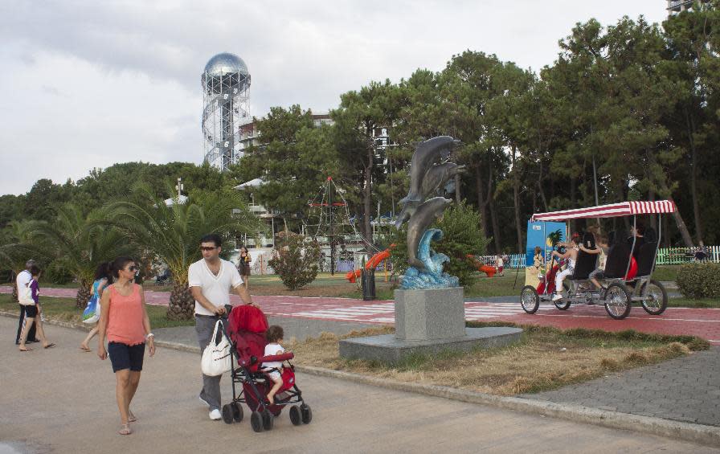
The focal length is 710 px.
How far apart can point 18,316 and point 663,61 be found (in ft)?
107

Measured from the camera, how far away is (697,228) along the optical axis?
1615 inches

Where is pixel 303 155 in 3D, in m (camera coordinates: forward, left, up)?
(56.56, 4.53, 5.72)

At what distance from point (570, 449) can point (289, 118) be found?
183 ft

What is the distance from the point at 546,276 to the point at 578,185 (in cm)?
3778

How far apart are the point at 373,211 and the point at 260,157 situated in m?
12.9

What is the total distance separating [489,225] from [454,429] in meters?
56.8

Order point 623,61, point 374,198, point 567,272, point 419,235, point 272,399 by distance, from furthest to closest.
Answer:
point 374,198
point 623,61
point 567,272
point 419,235
point 272,399

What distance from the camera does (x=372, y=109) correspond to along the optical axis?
4859 centimetres

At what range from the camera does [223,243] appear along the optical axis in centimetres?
2119

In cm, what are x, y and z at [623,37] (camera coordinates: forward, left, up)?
(3606, -1342, 967)

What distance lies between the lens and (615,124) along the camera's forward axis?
116 ft

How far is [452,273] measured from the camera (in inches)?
893

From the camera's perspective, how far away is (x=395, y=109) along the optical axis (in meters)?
48.8

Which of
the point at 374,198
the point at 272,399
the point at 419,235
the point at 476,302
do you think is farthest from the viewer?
the point at 374,198

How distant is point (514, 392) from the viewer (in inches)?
284

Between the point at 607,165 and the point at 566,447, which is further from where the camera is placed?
the point at 607,165

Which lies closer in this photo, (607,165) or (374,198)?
(607,165)

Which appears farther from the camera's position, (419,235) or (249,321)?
(419,235)

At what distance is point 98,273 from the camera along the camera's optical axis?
1309 cm

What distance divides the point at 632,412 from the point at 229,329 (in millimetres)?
3737

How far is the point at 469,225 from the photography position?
74.4 ft

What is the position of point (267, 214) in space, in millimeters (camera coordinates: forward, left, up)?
(69875, 9169, 1270)
